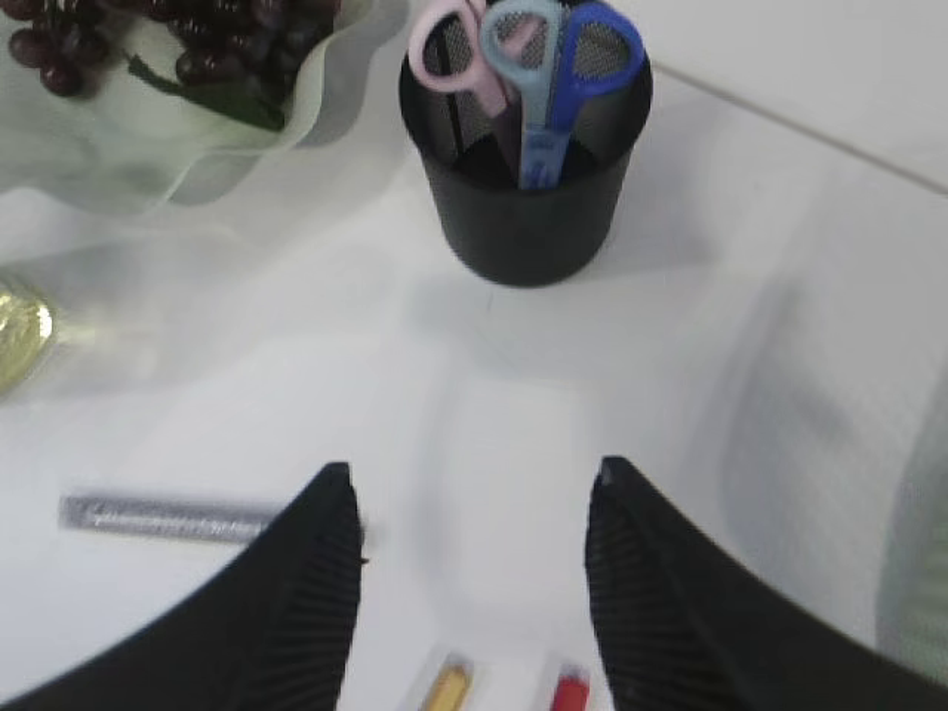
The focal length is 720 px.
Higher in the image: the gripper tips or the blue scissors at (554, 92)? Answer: the blue scissors at (554, 92)
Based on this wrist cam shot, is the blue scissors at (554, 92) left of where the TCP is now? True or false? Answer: false
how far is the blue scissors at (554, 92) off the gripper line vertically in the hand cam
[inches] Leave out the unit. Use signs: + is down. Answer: -1.8
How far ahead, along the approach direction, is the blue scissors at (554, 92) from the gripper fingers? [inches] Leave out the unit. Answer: 5.9
